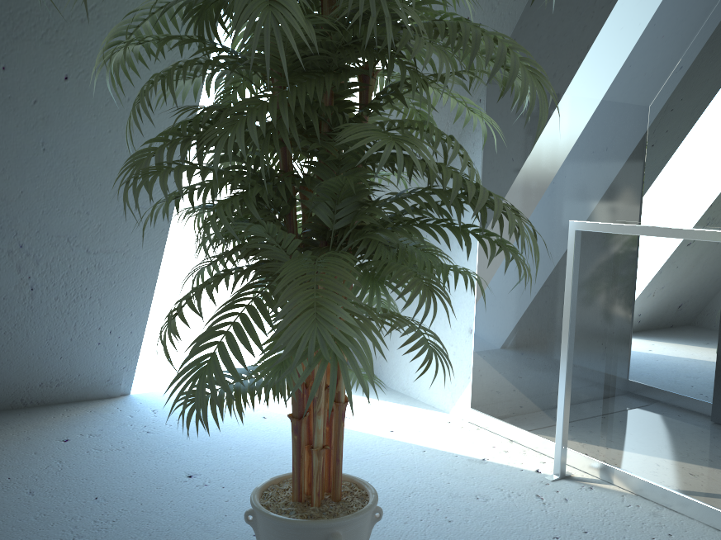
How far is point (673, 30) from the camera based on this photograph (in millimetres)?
2146

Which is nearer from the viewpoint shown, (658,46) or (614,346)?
(658,46)

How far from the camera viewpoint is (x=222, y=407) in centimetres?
145

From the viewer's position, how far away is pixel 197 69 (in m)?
1.52

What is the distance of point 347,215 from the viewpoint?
1.50 meters

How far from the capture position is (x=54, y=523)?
2.03 meters

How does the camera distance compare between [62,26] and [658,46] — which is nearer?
[62,26]

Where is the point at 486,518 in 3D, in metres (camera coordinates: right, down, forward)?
(0.37, 0.72, 2.12)

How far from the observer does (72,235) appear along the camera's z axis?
255 cm

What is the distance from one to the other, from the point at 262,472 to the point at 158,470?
0.34m

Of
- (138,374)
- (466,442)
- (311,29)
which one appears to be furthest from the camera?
(138,374)

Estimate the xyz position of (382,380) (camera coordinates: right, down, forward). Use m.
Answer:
(0.11, 0.54, 3.55)

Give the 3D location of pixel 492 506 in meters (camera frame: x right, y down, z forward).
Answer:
(0.40, 0.72, 2.19)

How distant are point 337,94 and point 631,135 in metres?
1.19

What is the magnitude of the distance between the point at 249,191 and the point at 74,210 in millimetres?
1316

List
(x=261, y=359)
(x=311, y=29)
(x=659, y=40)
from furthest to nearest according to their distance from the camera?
(x=659, y=40) > (x=261, y=359) > (x=311, y=29)

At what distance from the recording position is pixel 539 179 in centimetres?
262

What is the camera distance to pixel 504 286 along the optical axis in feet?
9.18

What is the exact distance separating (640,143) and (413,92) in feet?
3.91

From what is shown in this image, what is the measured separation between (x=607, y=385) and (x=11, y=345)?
216 cm

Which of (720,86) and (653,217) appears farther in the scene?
(653,217)

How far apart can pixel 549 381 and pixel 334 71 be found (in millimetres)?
1498

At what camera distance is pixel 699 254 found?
2.09 m
